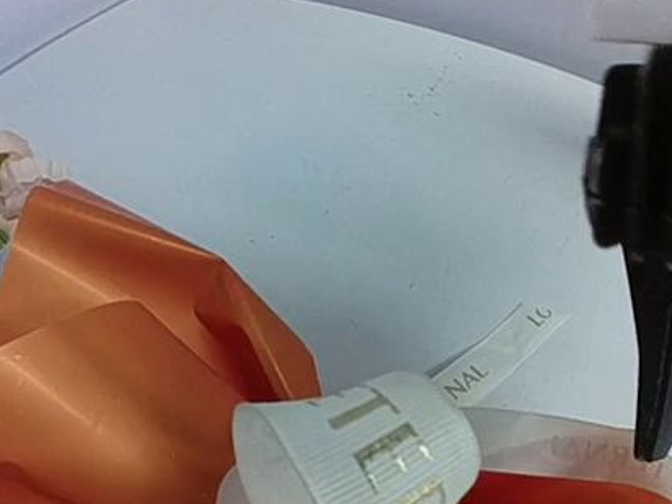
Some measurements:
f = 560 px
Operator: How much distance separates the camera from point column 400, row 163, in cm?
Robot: Estimated at 40.4 centimetres.
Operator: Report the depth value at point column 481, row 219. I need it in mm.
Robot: 366 millimetres or so.
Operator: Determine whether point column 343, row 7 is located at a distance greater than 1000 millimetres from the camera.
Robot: no
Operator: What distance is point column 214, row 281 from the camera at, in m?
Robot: Its depth is about 0.200 metres.
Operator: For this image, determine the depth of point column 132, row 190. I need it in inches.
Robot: I'd say 14.7 inches.
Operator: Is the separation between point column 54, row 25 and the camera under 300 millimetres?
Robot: no
